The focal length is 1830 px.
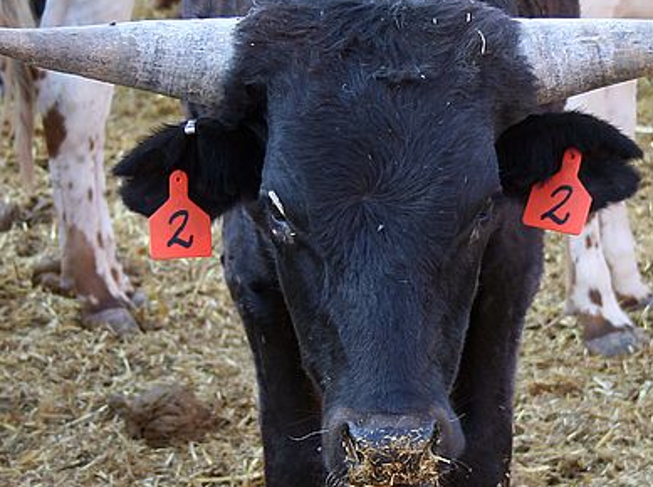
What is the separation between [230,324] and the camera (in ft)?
19.7

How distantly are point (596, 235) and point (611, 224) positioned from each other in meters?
0.23

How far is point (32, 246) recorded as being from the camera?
22.0ft

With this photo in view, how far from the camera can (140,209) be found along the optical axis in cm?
328

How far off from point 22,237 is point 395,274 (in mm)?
4000

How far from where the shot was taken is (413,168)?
297 cm

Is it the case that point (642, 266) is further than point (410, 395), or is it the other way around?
point (642, 266)

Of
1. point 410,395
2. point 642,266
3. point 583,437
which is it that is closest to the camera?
point 410,395

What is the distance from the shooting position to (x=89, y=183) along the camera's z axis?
238 inches

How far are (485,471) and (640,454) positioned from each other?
153 cm

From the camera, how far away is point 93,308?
19.8ft

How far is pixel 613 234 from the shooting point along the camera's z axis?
5.96 meters

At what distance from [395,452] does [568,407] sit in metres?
2.54

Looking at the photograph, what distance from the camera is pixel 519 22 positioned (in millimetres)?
3159

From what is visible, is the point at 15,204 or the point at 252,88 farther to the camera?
the point at 15,204

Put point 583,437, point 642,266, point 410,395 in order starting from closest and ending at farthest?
point 410,395 → point 583,437 → point 642,266

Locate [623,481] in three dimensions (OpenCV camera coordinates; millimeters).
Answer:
(797, 638, 4869)

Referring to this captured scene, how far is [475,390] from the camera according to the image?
3.54 metres

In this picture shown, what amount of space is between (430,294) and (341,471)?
1.05ft

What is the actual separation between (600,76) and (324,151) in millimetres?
520

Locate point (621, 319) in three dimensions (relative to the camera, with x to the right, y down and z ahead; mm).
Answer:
(933, 242, 5731)

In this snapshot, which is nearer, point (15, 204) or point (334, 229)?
point (334, 229)

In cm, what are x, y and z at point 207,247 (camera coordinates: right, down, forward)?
(-21, 1, 328)
